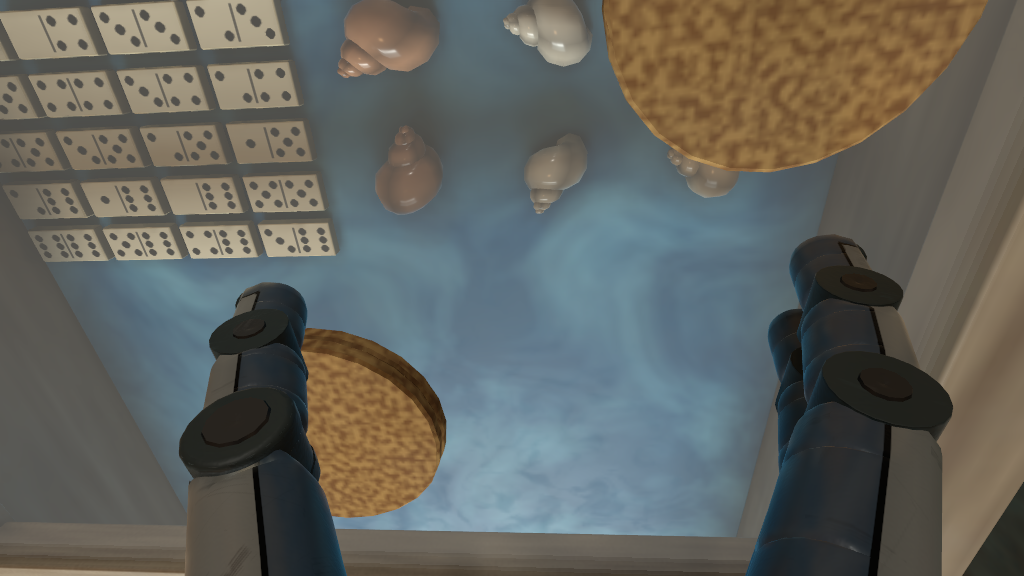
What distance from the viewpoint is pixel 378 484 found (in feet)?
0.677

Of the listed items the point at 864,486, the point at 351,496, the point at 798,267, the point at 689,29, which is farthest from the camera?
the point at 351,496

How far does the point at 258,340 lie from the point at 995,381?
0.774 ft

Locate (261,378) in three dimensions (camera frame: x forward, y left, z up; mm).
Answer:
(88, 45, -16)

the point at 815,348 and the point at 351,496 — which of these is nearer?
the point at 815,348

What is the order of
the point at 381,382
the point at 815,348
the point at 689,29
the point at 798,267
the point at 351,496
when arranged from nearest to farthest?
the point at 815,348 → the point at 798,267 → the point at 689,29 → the point at 381,382 → the point at 351,496

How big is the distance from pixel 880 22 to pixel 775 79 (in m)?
0.026

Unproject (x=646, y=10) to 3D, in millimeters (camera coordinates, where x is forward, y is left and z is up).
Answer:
(124, -34, 70)

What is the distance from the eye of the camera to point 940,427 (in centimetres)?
6.1

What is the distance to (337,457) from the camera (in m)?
0.200

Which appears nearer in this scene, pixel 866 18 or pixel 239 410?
pixel 239 410

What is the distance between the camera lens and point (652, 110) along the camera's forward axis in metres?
0.135

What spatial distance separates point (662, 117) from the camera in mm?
136

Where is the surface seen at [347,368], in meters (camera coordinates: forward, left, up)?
(0.177, 0.060, -0.029)

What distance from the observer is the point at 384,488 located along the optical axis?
0.207 m

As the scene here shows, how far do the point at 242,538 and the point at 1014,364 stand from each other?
0.770 feet

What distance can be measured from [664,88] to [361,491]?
19.2cm

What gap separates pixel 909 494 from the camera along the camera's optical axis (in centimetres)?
5.3

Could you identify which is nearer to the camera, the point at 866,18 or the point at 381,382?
the point at 866,18

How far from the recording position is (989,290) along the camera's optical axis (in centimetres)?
15.7

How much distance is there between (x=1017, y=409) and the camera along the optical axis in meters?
0.179

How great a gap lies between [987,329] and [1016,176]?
0.051m

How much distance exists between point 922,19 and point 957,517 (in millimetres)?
205
